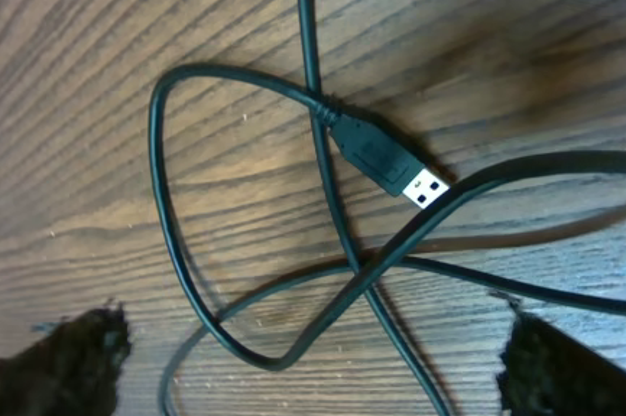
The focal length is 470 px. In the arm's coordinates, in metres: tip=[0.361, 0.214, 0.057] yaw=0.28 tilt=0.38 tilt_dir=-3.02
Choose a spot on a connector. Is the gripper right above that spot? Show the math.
Connector: at (379, 153)
Going straight down, the gripper lands at: (394, 204)
Gap right in the picture ≈ -0.004 m
Gap up in the picture ≈ 0.019 m
Picture right, in the arm's axes = (cos(yaw), sin(yaw)) = (cos(0.28), sin(0.28)) = (0.961, 0.276)
Picture up, in the arm's axes = (-sin(yaw), cos(yaw)) = (-0.276, 0.961)
Move = gap right × picture right + gap up × picture up = -0.004 × (0.961, 0.276) + 0.019 × (-0.276, 0.961) = (-0.009, 0.017) m
Target = tip + move = (0.361, 0.214) + (-0.009, 0.017) = (0.352, 0.231) m
Length of the move = √((-0.009)² + 0.017²) = 0.019 m
Lined up (within 0.02 m)? 0.019 < 0.02, so yes
